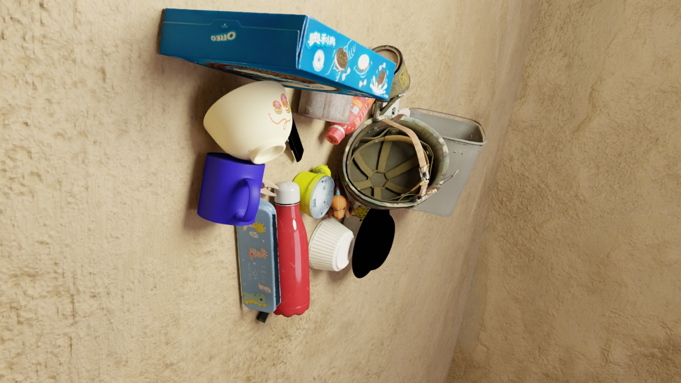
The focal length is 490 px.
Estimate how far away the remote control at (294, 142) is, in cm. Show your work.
Edges: (293, 118), (297, 161)
True span parallel to the image plane ≈ 7.3 cm
Apparent span = √((297 - 293)² + (161 - 118)²) = 43 px
Distance from the camera = focal length · true span / apparent span = 490 · 7.3 / 43 = 83.2 cm
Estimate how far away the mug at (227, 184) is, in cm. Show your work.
Edges: (235, 157), (224, 224)
True span parallel to the image plane ≈ 9.2 cm
Apparent span = √((235 - 224)² + (224 - 157)²) = 68 px
Distance from the camera = focal length · true span / apparent span = 490 · 9.2 / 68 = 66.3 cm
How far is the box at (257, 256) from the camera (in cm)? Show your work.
Edges: (261, 199), (267, 313)
True span parallel to the image plane ≈ 18.5 cm
Apparent span = √((267 - 261)² + (313 - 199)²) = 114 px
Distance from the camera = focal length · true span / apparent span = 490 · 18.5 / 114 = 79.5 cm
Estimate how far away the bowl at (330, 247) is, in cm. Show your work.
Edges: (330, 217), (330, 271)
True span parallel to the image plane ≈ 11.3 cm
Apparent span = 271 - 217 = 54 px
Distance from the camera = focal length · true span / apparent span = 490 · 11.3 / 54 = 102.5 cm
